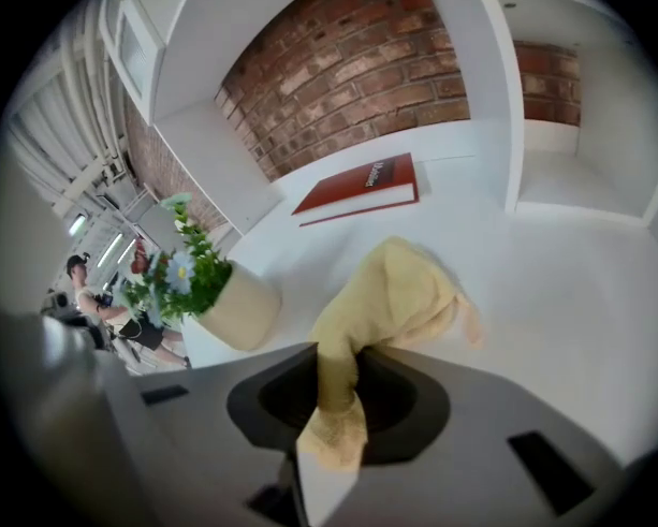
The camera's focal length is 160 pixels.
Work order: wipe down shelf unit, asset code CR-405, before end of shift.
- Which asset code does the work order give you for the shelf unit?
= CR-405
- i need the depth for point x=302, y=261
Give it in centimetres. Roughly is fine. Digits only.
= 27
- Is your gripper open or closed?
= It looks closed on the yellow cloth.
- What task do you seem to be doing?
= I seem to be wiping or tidying a white shelf with a yellow cloth.
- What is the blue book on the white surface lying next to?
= The book is red, not blue; it lies near the brick wall.
